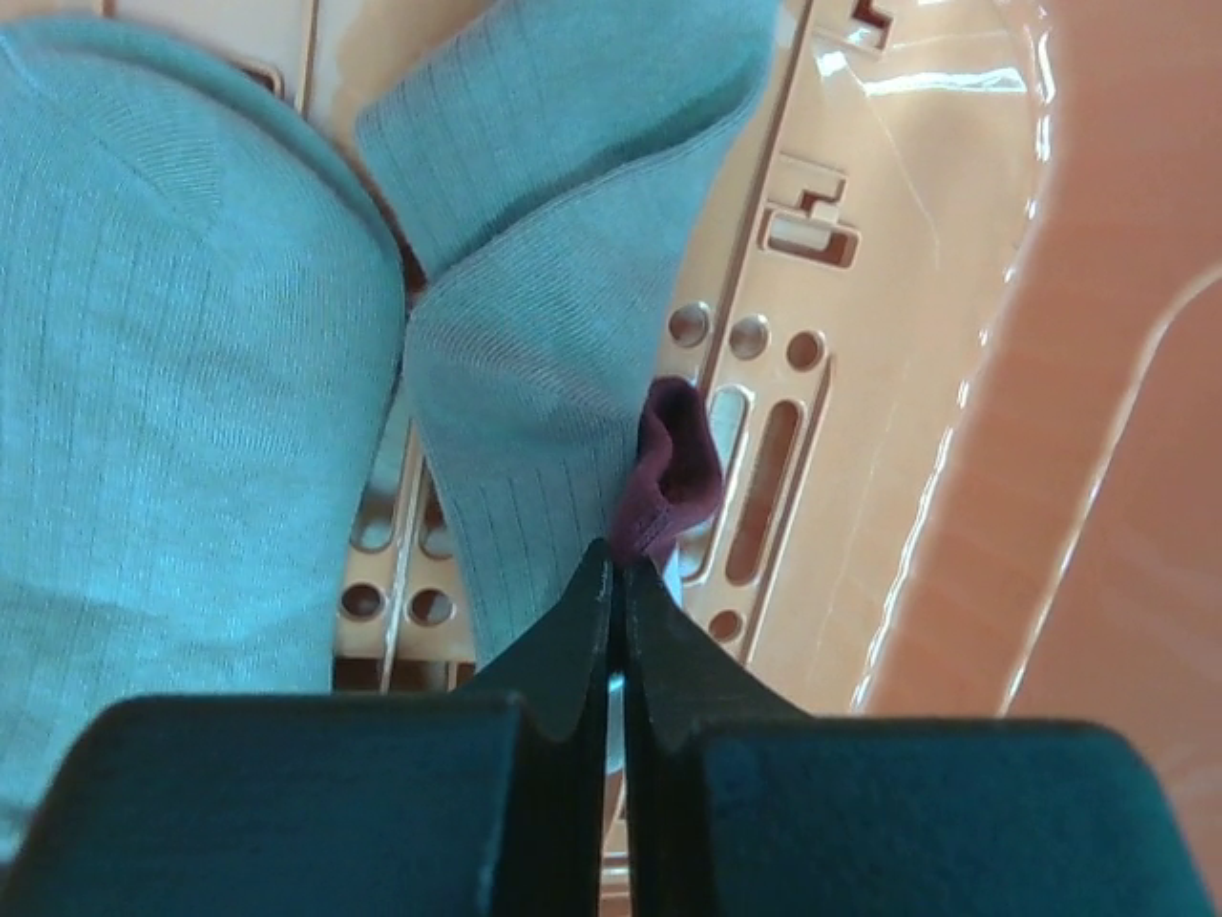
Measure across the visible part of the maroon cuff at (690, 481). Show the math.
Real span ≈ 1.8 cm
Edge pixels: (635, 466), (723, 491)
Apparent span = sqrt((723 - 635)^2 + (491 - 466)^2) = 91 px
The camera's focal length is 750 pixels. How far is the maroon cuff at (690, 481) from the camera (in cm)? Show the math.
Distance from the camera = focal length * real span / apparent span = 750 * 1.8 / 91 = 14.8 cm
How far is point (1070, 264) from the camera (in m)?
0.179
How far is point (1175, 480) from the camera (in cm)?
24.3
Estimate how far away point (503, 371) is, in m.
0.140
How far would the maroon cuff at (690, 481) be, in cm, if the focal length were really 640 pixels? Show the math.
Distance from the camera = focal length * real span / apparent span = 640 * 1.8 / 91 = 12.7 cm
